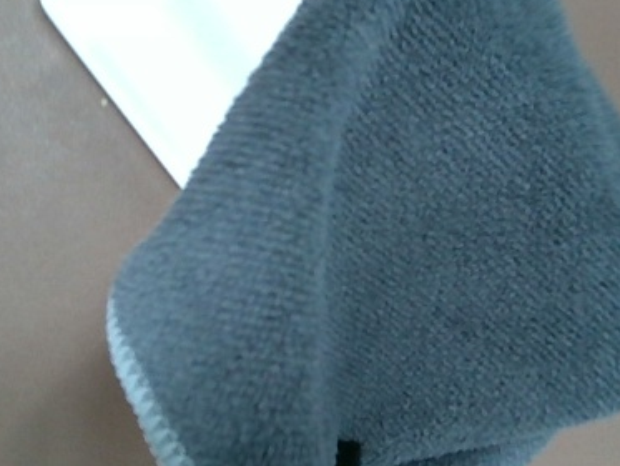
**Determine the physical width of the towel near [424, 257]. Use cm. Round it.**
The towel near [424, 257]: about 11 cm.

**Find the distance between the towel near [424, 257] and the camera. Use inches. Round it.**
Close to 5 in.

